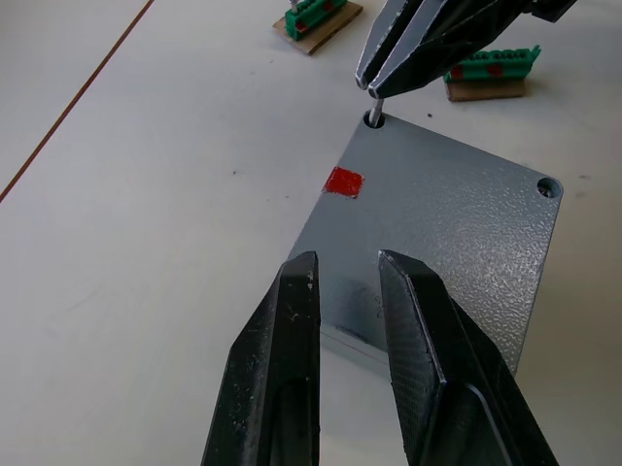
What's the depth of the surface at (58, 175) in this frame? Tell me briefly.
0.190 m, roughly.
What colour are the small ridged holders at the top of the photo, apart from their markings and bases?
green
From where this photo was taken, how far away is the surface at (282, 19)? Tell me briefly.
Roughly 0.230 m from the viewpoint.
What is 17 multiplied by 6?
102
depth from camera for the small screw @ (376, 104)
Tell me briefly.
0.130 m from the camera.
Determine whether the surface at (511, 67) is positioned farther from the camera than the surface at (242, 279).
yes
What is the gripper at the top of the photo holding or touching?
a small metal screw
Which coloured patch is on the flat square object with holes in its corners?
a red patch
